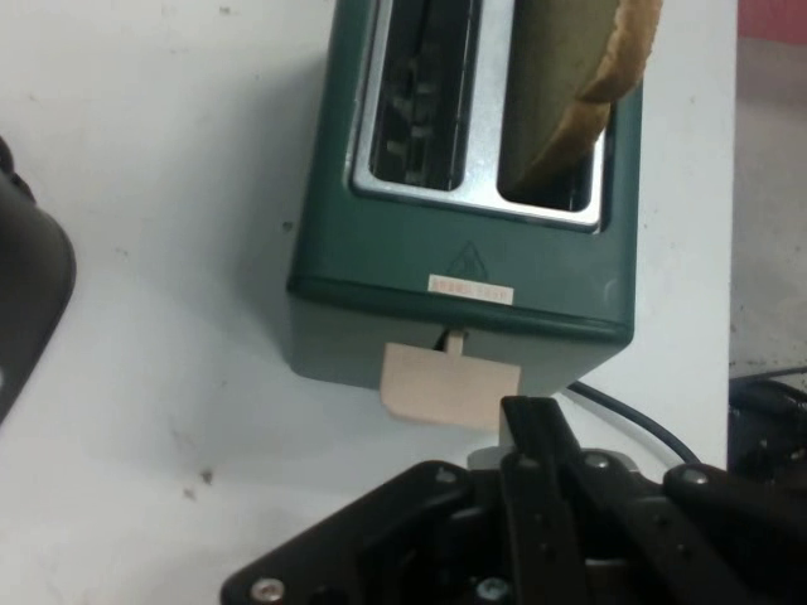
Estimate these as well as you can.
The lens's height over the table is 0.42 metres.
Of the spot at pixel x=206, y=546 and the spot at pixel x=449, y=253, the spot at pixel x=449, y=253 is higher.
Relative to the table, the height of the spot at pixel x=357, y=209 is 0.16 metres.
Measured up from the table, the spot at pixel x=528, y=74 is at 0.15 metres.
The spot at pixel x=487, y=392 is 0.15 metres above the table.
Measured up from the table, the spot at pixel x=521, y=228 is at 0.17 metres.
